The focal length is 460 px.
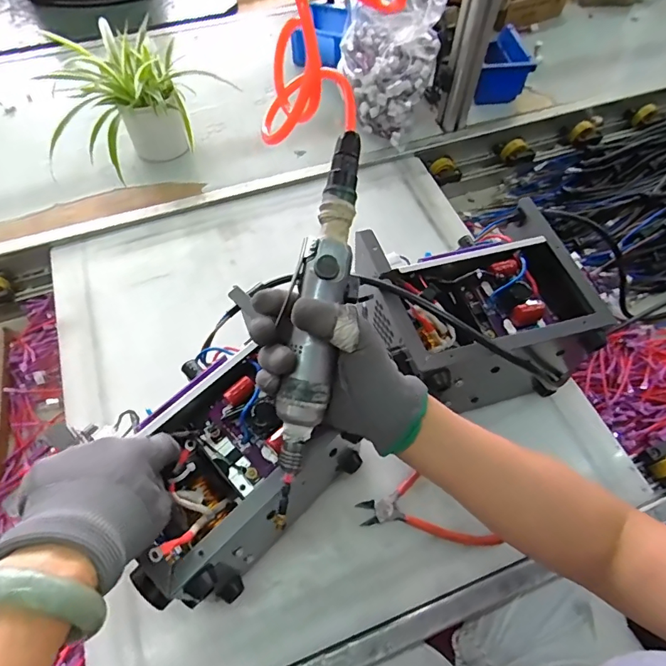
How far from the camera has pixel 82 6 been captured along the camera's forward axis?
1.011 meters

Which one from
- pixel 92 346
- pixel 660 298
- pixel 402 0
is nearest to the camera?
pixel 402 0

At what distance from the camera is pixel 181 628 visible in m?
0.443

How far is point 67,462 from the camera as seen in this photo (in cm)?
30.0

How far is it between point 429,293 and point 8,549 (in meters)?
0.374

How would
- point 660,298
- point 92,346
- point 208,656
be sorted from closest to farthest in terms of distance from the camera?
point 208,656 < point 92,346 < point 660,298

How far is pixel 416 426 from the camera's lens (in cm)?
35.0

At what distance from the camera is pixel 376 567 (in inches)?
18.25

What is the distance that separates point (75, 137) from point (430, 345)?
0.612m

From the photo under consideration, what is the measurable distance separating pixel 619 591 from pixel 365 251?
35.7 cm

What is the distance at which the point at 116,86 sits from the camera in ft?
2.222

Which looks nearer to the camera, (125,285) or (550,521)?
(550,521)

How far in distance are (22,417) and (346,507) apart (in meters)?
0.451

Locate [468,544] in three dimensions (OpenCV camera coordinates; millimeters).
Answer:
(138, 216, 468)

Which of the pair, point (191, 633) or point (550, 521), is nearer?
point (550, 521)

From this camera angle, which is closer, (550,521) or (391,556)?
(550,521)

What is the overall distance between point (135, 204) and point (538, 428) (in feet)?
2.165

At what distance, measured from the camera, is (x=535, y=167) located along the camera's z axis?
2.612ft

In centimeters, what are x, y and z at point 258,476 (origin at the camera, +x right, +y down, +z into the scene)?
(-6.4, 12.4, 39.6)

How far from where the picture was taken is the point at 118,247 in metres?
0.676

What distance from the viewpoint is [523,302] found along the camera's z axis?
1.495 feet

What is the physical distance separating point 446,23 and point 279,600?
82.1 cm

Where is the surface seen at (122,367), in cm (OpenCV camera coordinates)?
(-26.7, 4.4, 58.3)
